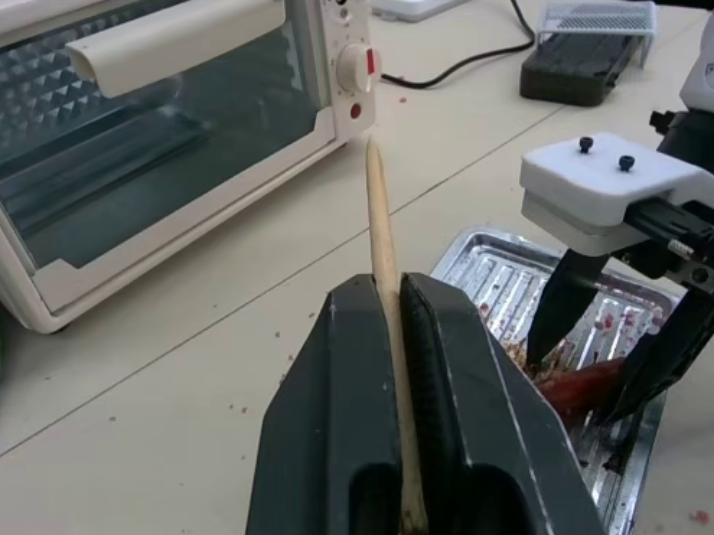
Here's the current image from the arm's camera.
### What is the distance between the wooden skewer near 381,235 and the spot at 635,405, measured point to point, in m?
Just about 0.199 m.

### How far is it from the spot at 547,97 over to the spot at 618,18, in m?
Around 0.144 m, point to point.

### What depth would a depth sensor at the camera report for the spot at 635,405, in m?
About 0.260 m.

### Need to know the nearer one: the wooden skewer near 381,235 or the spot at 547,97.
It looks like the wooden skewer near 381,235 is nearer.

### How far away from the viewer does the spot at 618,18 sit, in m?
About 0.602 m.

